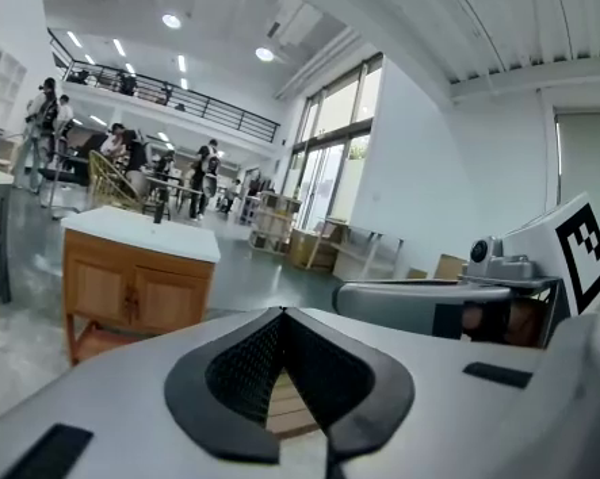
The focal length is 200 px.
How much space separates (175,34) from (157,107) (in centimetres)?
229.2

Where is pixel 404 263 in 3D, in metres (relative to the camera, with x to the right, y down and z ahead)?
(1.191, 0.292, 2.264)

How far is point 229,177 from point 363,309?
672.3cm

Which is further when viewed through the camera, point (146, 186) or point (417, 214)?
point (417, 214)

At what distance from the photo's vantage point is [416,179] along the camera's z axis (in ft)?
7.315

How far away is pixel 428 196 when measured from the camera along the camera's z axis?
208.3 centimetres

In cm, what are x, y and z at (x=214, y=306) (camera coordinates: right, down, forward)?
(-53.7, 44.3, 124.4)

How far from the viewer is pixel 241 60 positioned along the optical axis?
15.395ft

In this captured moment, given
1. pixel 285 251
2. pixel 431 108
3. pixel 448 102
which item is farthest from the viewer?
pixel 285 251

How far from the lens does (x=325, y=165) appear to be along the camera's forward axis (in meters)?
4.359

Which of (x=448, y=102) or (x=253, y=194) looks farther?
(x=253, y=194)

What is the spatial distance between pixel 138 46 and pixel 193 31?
7.314 ft

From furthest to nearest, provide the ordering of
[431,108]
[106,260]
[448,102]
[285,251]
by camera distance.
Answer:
1. [285,251]
2. [431,108]
3. [448,102]
4. [106,260]

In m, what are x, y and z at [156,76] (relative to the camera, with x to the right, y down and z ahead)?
(-4.581, -5.127, 4.356)

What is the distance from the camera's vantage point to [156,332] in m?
0.708

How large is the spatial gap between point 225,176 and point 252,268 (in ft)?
15.980

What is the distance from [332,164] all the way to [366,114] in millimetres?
1237

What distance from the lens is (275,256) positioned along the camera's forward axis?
9.685 feet

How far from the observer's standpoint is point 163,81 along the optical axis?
14.502ft

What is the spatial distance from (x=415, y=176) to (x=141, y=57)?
27.570ft

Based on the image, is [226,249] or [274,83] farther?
[274,83]

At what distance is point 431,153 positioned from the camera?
2.061 metres

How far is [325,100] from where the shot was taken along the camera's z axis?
185.85 inches
